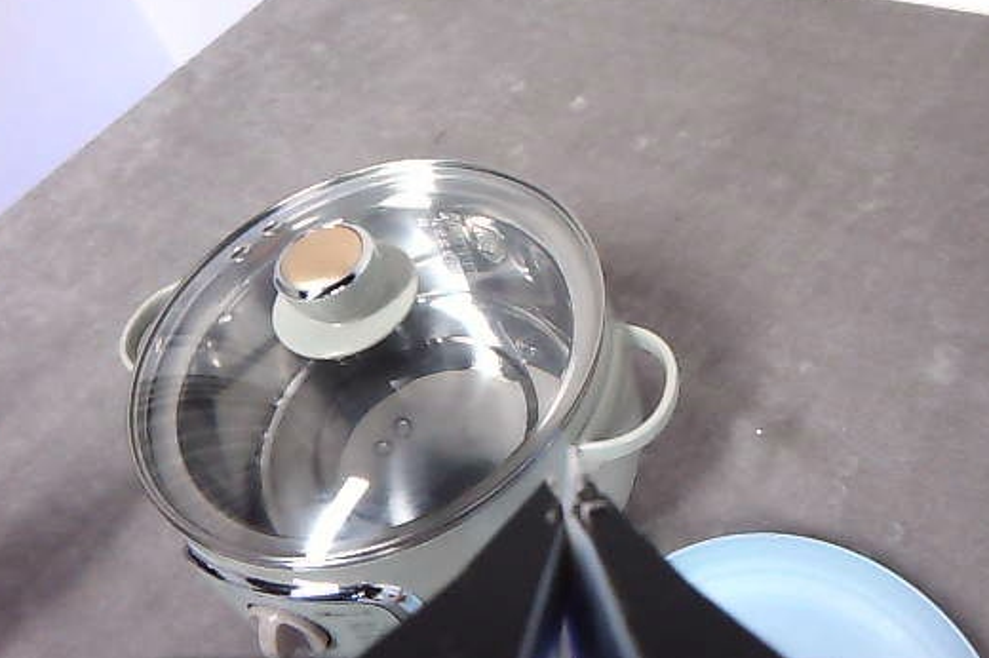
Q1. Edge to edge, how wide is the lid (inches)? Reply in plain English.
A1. roughly 8.2 inches

